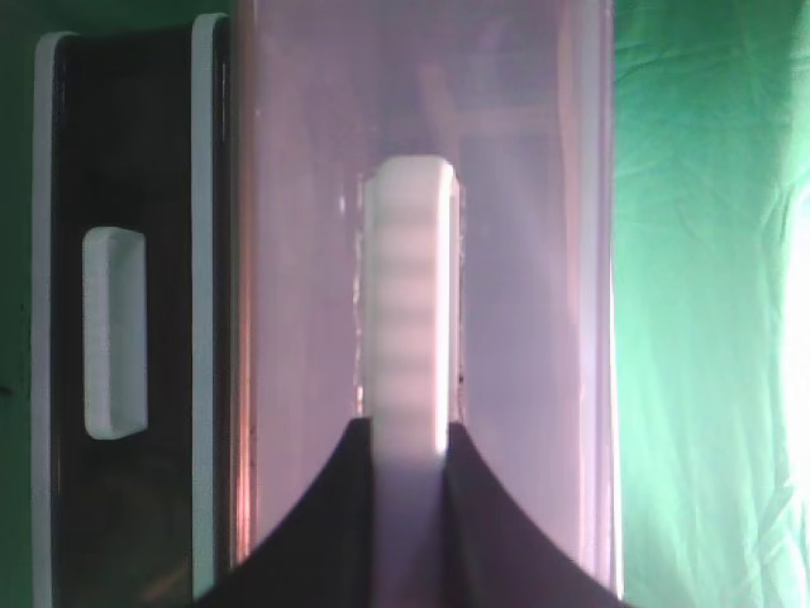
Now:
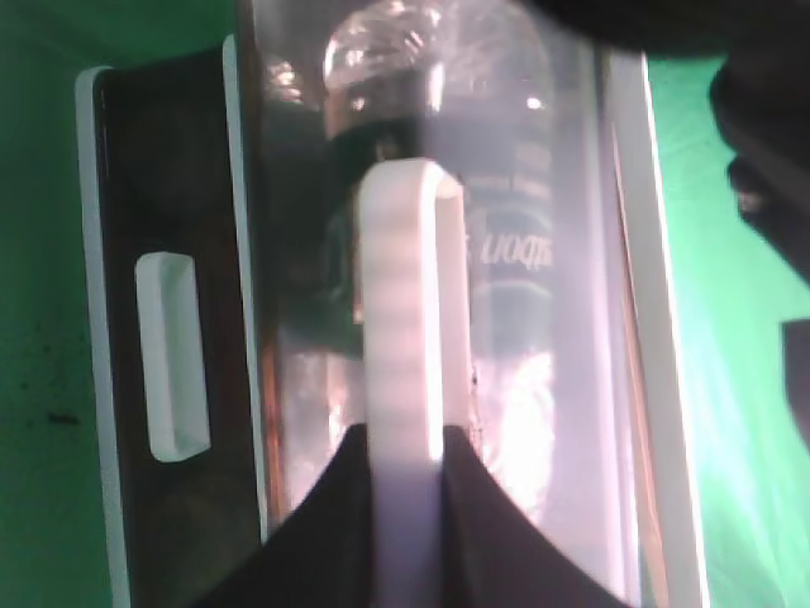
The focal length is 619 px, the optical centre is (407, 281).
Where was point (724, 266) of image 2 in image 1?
[669, 288]
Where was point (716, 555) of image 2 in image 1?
[637, 564]
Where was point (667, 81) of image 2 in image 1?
[632, 106]
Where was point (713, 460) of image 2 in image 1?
[642, 473]
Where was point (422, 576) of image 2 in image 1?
moved
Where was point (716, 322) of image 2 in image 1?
[657, 341]
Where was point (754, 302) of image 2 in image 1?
[694, 325]
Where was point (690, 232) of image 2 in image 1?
[640, 253]
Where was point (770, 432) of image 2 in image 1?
[697, 450]
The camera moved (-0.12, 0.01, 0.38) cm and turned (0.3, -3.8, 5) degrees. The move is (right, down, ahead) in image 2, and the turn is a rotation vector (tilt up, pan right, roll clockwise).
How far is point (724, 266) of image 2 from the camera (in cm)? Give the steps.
Same point in image 1: (669, 288)
Lens distortion: small
With the camera's turn undone = (669, 288) rotated by (-0.3, 3.8, -5) degrees = (719, 266)
Parallax in x = 719 - 724 = -5 px, too small to triangulate
Depth ≈ 41.8 cm
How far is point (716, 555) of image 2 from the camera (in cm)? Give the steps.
Same point in image 1: (637, 564)
Lens distortion: small
With the camera's turn undone = (637, 564) rotated by (-0.3, 3.8, -5) degrees = (711, 553)
Parallax in x = 711 - 716 = -5 px, too small to triangulate
Depth ≈ 39.1 cm
